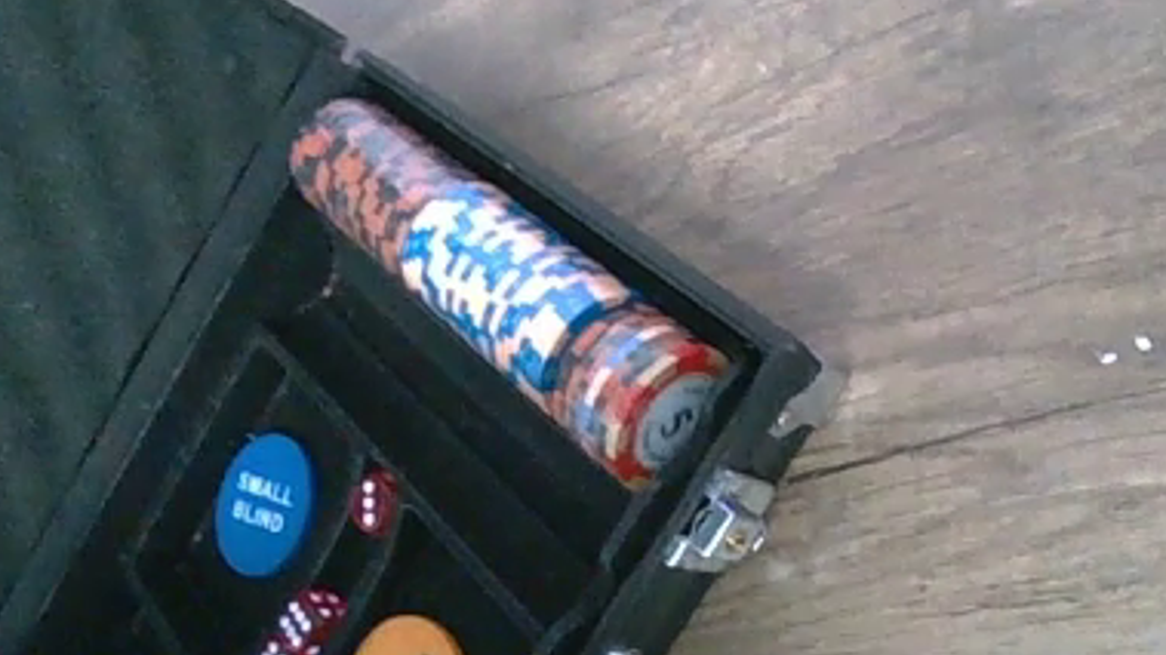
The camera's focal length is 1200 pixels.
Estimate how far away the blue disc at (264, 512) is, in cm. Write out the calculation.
Physical span ≈ 4.7 cm
Opposite edges: (264, 438), (264, 576)
Span in the image = 576 - 438 = 138 px
Depth = focal length * physical span / span in the image = 1200 * 4.7 / 138 = 40.9 cm
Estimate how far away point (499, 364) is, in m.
0.316
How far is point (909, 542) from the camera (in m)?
0.280
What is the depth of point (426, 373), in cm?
37.7
